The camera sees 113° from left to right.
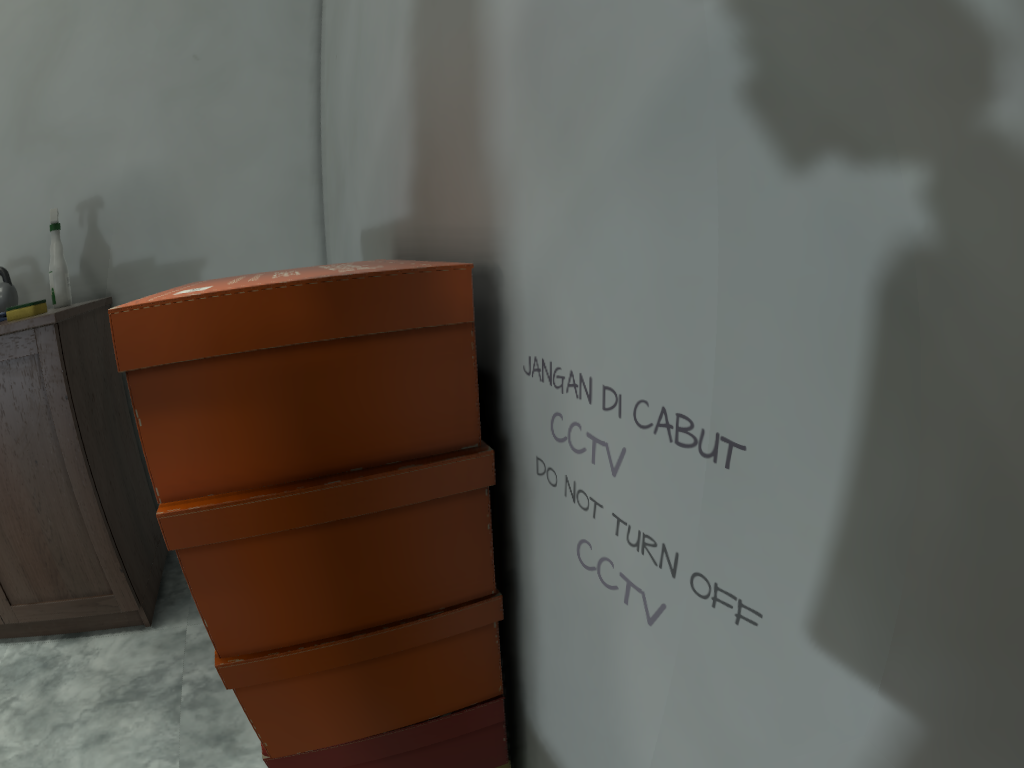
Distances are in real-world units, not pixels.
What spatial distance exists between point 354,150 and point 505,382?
0.69m

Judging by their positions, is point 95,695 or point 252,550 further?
point 95,695

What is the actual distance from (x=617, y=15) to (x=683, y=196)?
10.5 centimetres

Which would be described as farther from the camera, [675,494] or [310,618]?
[310,618]

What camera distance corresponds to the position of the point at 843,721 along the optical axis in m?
0.15

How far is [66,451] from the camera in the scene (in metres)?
0.86

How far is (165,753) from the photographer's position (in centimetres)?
67.8

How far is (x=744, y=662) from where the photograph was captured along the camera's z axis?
203 millimetres

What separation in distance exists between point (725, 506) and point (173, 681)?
1.25m

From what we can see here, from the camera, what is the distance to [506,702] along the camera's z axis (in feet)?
1.79

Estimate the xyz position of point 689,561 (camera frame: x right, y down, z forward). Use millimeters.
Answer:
(87, 87, 234)

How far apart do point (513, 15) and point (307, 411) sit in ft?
1.02

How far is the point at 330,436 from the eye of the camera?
0.35 m

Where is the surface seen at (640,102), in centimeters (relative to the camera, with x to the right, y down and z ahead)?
(6.0, -13.1, 21.3)

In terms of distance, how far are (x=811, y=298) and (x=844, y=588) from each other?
0.11 metres

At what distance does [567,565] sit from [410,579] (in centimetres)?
13.1

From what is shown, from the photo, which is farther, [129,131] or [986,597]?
[129,131]

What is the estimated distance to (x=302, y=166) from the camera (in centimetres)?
135.5

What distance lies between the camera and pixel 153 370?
11.29 inches

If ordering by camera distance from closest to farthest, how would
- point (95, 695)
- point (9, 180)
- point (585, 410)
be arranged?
1. point (585, 410)
2. point (95, 695)
3. point (9, 180)

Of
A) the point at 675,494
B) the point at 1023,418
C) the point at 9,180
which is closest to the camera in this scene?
the point at 1023,418

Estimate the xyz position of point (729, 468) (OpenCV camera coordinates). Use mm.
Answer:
(91, 35, 204)

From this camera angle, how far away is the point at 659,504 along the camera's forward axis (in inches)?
9.90
